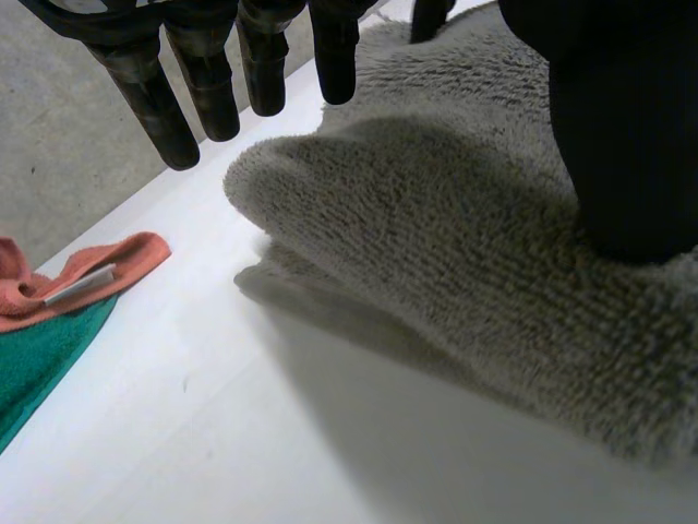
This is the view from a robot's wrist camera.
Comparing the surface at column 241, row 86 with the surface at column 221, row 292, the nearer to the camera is the surface at column 221, row 292.
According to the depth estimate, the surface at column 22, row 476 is 21.2 centimeters from the camera.
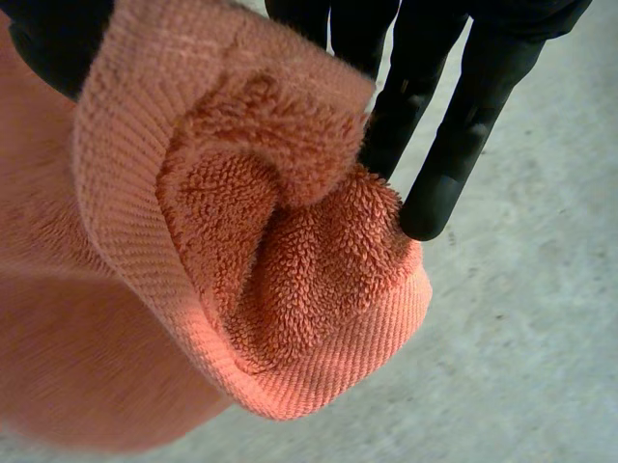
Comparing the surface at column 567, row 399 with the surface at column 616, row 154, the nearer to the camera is the surface at column 567, row 399.
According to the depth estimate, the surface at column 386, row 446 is 59.7 centimeters from the camera.
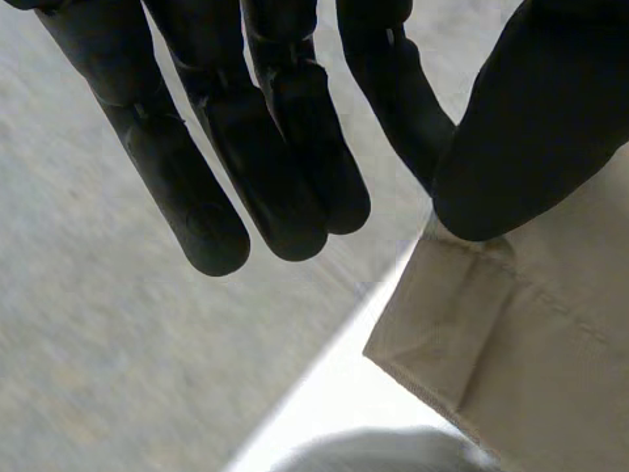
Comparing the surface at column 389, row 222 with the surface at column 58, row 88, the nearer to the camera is the surface at column 58, row 88.
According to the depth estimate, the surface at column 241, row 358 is 58.4 centimeters from the camera.
